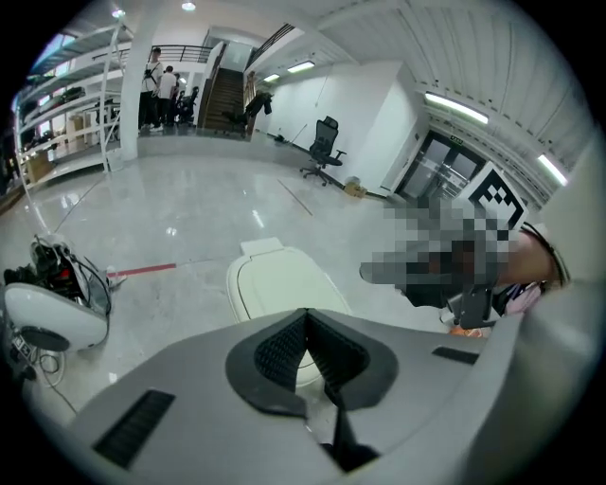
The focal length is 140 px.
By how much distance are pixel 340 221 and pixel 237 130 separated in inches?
120.26

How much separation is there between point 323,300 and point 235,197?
124.6 centimetres

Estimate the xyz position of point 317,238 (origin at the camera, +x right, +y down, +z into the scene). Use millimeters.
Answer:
(111, -28, 1143)

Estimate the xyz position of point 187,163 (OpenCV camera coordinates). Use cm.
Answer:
(-155.3, -105.2, 145.3)

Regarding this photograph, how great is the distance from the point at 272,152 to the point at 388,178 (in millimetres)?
2991

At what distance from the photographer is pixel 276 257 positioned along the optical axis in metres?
0.318

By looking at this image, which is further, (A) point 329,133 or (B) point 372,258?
(A) point 329,133

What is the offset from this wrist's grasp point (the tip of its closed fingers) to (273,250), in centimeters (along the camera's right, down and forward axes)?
(-8.1, -3.2, 22.5)

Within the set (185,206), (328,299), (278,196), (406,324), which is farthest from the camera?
(278,196)

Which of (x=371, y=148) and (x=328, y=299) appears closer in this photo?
(x=328, y=299)

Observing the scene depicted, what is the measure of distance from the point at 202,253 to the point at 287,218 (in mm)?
727

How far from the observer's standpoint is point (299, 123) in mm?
3311

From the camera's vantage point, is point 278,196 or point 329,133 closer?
point 278,196

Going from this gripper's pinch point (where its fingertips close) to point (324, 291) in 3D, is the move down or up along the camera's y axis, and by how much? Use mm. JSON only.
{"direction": "down", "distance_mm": 52}

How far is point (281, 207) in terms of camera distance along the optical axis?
1320 mm

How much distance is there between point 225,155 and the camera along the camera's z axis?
204.8 cm

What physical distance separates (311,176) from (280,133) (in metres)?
2.890

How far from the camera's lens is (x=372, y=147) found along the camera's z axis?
227.7cm

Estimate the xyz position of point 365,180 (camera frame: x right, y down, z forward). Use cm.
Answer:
(133.5, -134.2, 283.6)

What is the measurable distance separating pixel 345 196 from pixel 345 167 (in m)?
0.683

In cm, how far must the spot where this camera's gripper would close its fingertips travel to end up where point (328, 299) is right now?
18.9

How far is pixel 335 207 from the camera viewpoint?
179.4cm

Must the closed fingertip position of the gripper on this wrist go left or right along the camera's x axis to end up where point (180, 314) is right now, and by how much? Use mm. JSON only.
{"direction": "left", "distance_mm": 510}

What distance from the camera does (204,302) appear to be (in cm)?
51.1

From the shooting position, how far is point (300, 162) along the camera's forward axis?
2.841m

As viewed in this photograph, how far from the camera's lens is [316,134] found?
2161 millimetres

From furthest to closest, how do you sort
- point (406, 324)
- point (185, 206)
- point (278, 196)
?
1. point (278, 196)
2. point (185, 206)
3. point (406, 324)
